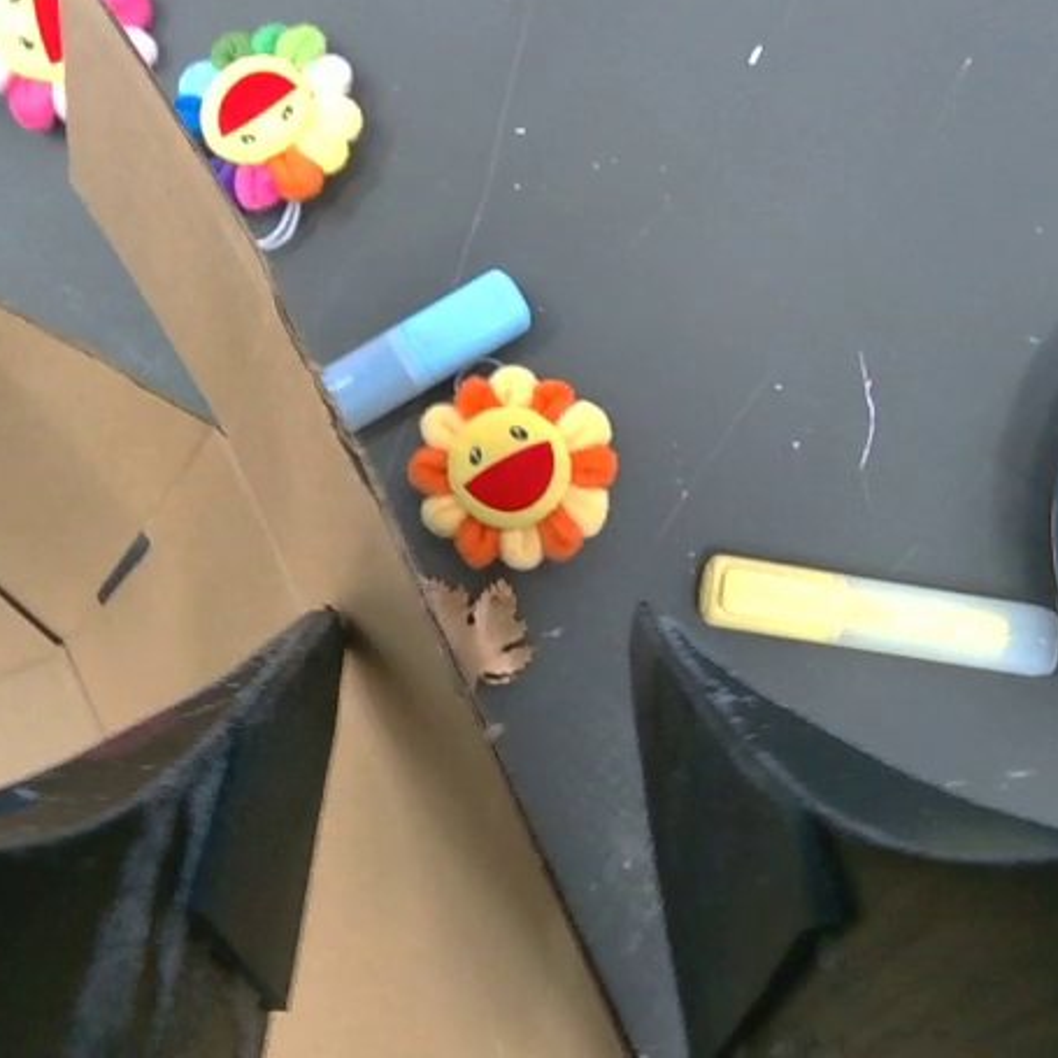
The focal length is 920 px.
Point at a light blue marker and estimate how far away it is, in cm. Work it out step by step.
Pixel: (445, 338)
Opposite edges: (409, 317), (446, 379)
Apparent size = sqrt((446 - 409)**2 + (379 - 317)**2) = 72 px
Physical size ~ 2.4 cm
Depth = focal length * physical size / apparent size = 920 * 2.4 / 72 = 30.7 cm
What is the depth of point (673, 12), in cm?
33.0
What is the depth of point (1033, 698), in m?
0.308
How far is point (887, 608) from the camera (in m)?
0.298
